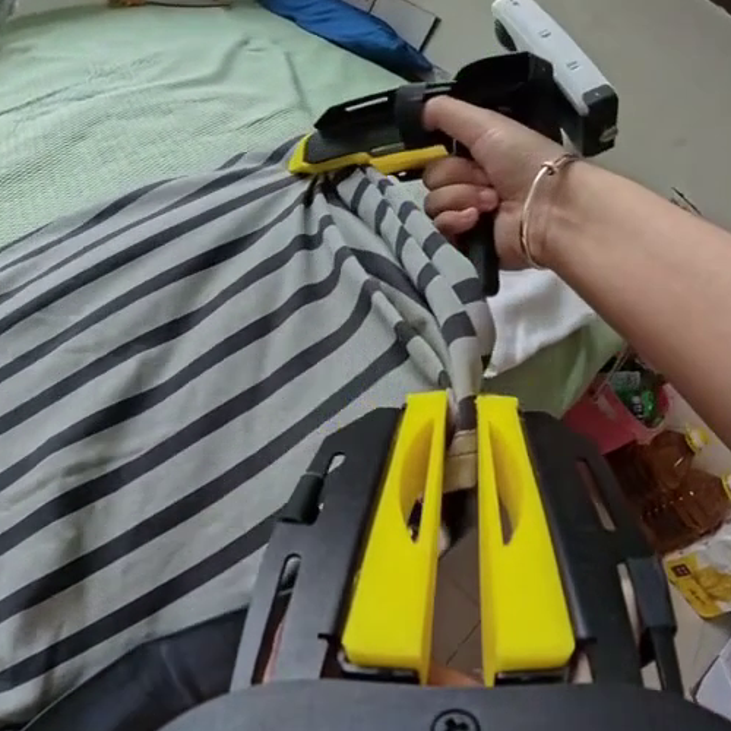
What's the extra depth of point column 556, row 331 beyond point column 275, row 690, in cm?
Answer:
38.1 centimeters farther.
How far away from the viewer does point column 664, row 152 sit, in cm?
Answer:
Its depth is about 67.9 centimeters.
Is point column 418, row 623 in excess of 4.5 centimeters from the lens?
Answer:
Yes
